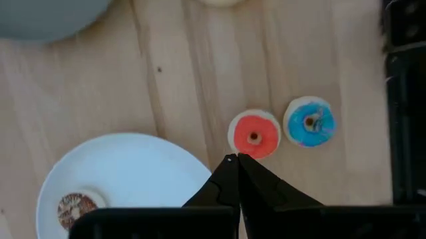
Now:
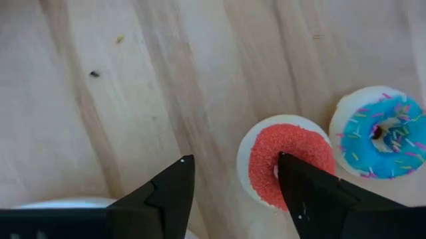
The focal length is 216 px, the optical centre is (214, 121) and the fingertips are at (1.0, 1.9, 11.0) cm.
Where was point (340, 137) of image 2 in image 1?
[287, 121]
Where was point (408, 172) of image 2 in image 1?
[320, 143]
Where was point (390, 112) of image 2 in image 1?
[314, 110]
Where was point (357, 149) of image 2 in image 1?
[295, 129]
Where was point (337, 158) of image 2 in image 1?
[286, 133]
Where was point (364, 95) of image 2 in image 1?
[302, 100]
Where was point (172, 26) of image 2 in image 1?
[206, 48]
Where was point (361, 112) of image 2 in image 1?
[299, 109]
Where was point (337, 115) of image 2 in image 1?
[288, 109]
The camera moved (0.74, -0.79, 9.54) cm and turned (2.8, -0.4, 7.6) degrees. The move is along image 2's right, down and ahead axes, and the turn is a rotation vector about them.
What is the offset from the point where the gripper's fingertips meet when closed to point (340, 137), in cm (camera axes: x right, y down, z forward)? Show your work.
In image 1: (287, 121)
Lens distortion: small
Corrected for the turn = (287, 121) rotated by (-2.8, 0.4, -7.6) degrees = (289, 122)
Disparity in x = 289 - 340 = -51 px
Pixels from centre = 289 - 214 = 75 px
Depth = (focal length · move right - pixels from centre · move ahead) / disparity = (216 · 0.74 - 75 · 9.54) / (-51) = (159.84 - 715.5) / (-51) = -555.66 / (-51) = 10.9 cm
Right of the camera = (x - centre x) · depth / focal length = (340 - 214) · 10.9 / 216 = 6.4 cm
Down from the camera = (y - centre y) · depth / focal length = (137 - 121) · 10.9 / 216 = 0.8 cm
Offset = (right, down, depth) - fingertips = (6.4, 0.8, 10.9) - (1.0, 1.9, 11.0) = (5.4, -1.1, -0.1) cm
Is that point where the fingertips would close? no
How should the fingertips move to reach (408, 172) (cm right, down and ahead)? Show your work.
In image 1: (320, 143)
Lens distortion: small
Corrected for the turn = (320, 143) rotated by (-2.8, 0.4, -7.6) degrees = (325, 139)
Disparity in x = 325 - 408 = -83 px
Pixels from centre = 325 - 214 = 111 px
Depth = (focal length · move right - pixels from centre · move ahead) / disparity = (216 · 0.74 - 111 · 9.54) / (-83) = (159.84 - 1058.94) / (-83) = -899.1 / (-83) = 10.8 cm
Right of the camera = (x - centre x) · depth / focal length = (408 - 214) · 10.8 / 216 = 9.7 cm
Down from the camera = (y - centre y) · depth / focal length = (172 - 121) · 10.8 / 216 = 2.6 cm
Offset = (right, down, depth) - fingertips = (9.7, 2.6, 10.8) - (1.0, 1.9, 11.0) = (8.7, 0.7, -0.2) cm
Is that point where the fingertips would close? no
